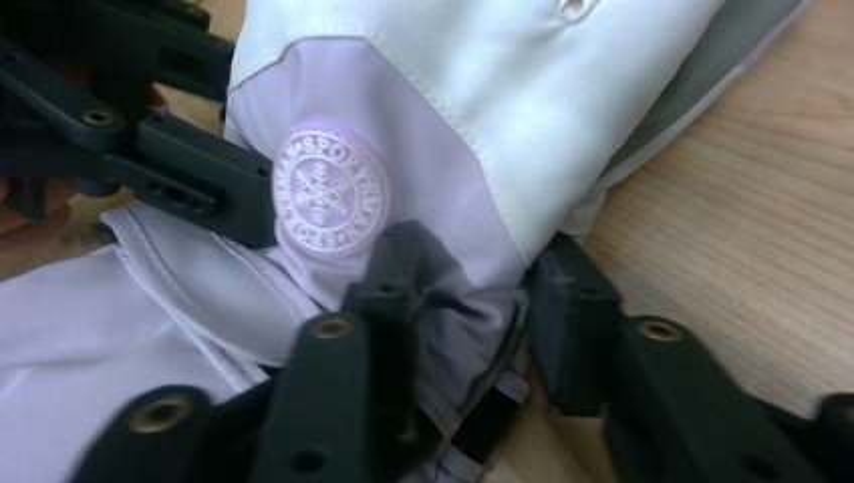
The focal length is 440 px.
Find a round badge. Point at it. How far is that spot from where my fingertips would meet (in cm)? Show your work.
Where the fingertips would meet: pixel (460, 266), depth ≈ 11.2 cm
Round badge: pixel (331, 182), depth ≈ 9.1 cm
Ahead = object depth - fingertip depth = 9.1 - 11.2 = -2.1 cm
Right of the fingertips ≈ -2.8 cm
Down from the fingertips ≈ -1.9 cm
Distance = √(ahead² + right² + down²) = √((-2.1)² + (-2.8)² + (-1.9)²) = 4.0 cm
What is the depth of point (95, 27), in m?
0.113
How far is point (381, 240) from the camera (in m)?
0.092
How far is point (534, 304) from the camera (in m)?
0.089
